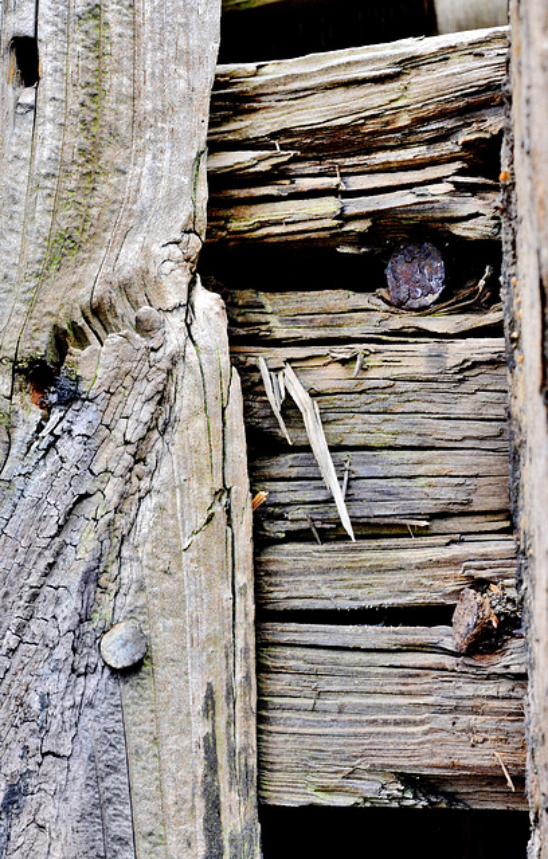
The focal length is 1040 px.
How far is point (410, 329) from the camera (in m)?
0.338
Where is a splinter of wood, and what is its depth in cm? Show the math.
Location: (318, 443)
Edges: (288, 364), (353, 538)
Size in pixels = sqrt((353 - 288)**2 + (538 - 364)**2) = 186 px
True size ~ 6.0 cm
Distance = focal length * true size / size in pixels = 1040 * 6.0 / 186 = 33.5 cm
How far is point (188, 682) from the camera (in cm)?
31.4
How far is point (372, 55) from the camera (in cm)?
33.8
